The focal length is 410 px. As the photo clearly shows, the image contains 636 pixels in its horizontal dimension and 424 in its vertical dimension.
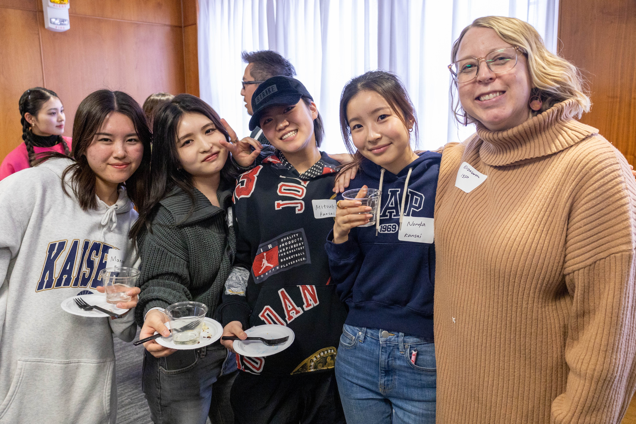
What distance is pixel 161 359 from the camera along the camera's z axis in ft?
5.49

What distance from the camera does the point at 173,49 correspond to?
6.56 meters

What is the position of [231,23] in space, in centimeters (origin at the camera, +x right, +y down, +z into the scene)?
(-121, -265, 579)

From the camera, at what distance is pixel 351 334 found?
1510 millimetres

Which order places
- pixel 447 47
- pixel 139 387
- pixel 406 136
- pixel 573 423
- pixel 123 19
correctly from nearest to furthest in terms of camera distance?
pixel 573 423 < pixel 406 136 < pixel 139 387 < pixel 447 47 < pixel 123 19

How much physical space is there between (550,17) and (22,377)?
400 centimetres

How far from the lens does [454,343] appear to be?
1.30m

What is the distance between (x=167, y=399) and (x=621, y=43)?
10.8ft

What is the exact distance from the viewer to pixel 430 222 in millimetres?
1467

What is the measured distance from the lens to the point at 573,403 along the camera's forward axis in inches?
41.2

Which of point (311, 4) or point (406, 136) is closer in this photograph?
point (406, 136)

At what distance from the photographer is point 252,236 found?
172 cm

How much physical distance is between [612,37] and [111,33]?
19.8ft

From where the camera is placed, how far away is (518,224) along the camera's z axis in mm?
1122

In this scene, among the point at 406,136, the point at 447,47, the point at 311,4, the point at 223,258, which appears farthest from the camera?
the point at 311,4

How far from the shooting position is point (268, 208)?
169 centimetres

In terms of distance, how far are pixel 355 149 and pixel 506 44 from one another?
778 mm

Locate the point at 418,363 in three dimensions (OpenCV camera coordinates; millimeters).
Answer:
(344, 518, 1401)

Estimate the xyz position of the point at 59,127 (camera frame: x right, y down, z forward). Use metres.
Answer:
(-2.65, -0.86, 4.21)

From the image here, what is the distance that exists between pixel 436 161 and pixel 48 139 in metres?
4.02

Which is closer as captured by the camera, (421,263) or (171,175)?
(421,263)

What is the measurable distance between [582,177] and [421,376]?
2.65 feet

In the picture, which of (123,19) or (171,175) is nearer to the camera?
(171,175)
